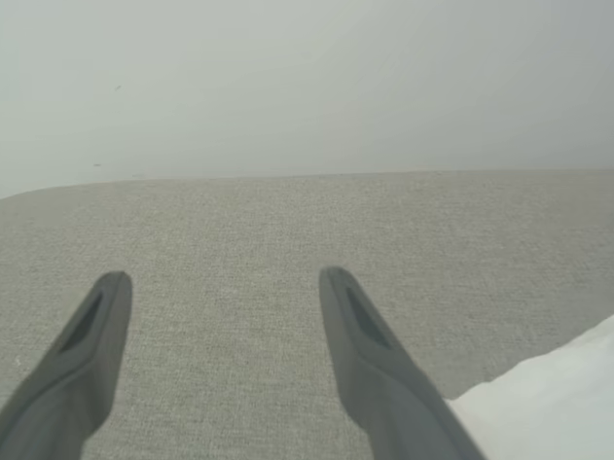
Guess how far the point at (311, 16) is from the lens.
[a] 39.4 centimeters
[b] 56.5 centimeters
b
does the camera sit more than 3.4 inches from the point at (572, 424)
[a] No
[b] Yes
b
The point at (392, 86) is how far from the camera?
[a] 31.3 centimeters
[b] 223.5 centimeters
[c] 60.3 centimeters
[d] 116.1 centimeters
c
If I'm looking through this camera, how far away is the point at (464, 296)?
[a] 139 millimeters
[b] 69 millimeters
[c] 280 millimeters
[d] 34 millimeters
c
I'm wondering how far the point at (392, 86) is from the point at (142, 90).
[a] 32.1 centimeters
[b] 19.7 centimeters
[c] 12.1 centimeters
a
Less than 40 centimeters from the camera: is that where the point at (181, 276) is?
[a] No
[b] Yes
b
